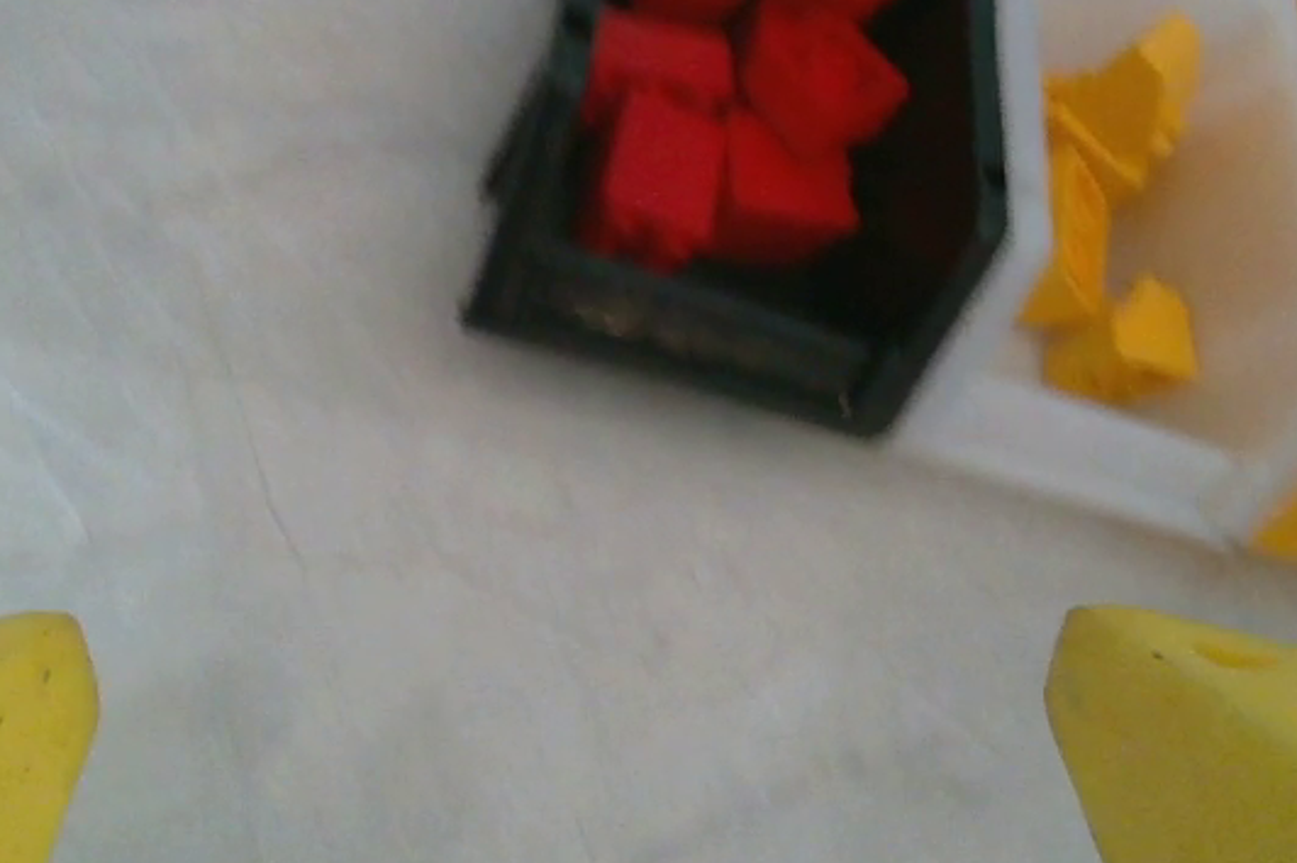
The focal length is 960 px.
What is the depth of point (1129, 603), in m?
0.300
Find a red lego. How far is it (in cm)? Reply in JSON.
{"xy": [659, 181], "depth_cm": 26.1}
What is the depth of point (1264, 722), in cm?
6.7
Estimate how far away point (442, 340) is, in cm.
26.1
